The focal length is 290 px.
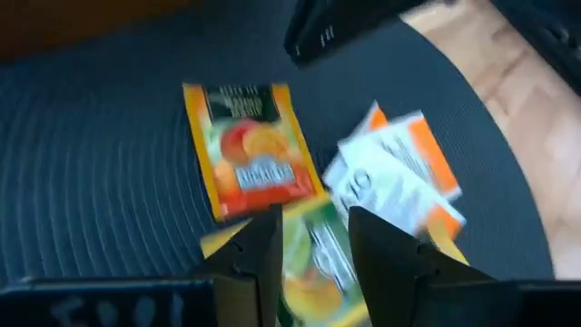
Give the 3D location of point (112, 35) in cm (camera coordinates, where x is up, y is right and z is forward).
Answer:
(7.3, -10.2, 16.4)

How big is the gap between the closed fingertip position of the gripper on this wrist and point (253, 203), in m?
0.052

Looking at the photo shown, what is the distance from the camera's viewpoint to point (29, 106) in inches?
5.21

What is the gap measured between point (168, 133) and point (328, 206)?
3.73 inches

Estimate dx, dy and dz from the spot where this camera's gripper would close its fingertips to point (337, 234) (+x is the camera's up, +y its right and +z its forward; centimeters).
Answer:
(-1.8, 1.4, 5.2)

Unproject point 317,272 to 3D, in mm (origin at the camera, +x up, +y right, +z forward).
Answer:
(-54, 12, 148)

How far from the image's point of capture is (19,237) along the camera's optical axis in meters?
0.112

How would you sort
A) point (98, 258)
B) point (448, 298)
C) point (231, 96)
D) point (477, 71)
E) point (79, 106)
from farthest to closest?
1. point (477, 71)
2. point (231, 96)
3. point (79, 106)
4. point (98, 258)
5. point (448, 298)

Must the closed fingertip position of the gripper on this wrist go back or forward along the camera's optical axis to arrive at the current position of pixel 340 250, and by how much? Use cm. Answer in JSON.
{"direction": "forward", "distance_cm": 4.9}

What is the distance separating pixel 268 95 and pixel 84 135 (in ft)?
0.329

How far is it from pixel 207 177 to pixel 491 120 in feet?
0.937

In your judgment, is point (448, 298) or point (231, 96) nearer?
point (448, 298)

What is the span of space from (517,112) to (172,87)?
1.166 feet

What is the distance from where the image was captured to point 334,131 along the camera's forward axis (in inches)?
7.88

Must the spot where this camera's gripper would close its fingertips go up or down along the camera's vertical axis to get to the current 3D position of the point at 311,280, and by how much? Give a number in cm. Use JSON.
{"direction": "down", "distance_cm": 3.7}

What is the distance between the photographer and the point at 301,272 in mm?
145

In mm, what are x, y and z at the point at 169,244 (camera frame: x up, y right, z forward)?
(-35, -56, 131)

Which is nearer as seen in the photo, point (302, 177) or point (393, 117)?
point (302, 177)

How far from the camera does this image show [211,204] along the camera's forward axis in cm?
14.4

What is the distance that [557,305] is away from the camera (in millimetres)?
37

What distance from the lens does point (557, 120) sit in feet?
1.172

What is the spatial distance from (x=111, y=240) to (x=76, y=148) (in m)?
0.046

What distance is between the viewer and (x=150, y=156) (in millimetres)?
144

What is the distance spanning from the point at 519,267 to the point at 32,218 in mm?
297

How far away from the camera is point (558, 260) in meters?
0.242

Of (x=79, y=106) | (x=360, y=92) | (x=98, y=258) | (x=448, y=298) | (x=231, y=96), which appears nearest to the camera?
(x=448, y=298)

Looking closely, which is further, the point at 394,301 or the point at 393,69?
the point at 393,69
